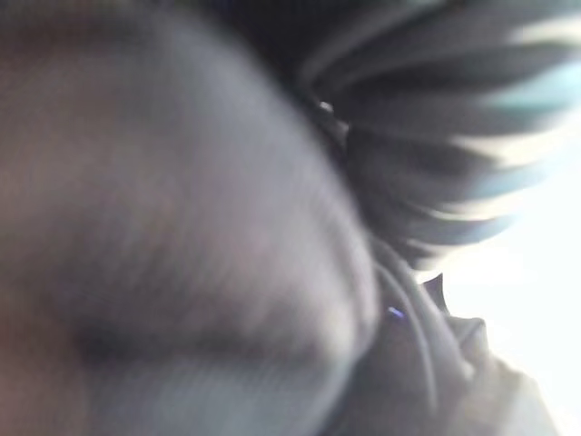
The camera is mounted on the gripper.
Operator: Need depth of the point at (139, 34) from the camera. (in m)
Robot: roughly 0.062 m
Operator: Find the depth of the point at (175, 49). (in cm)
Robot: roughly 6.4 cm
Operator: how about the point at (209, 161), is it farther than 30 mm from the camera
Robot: yes
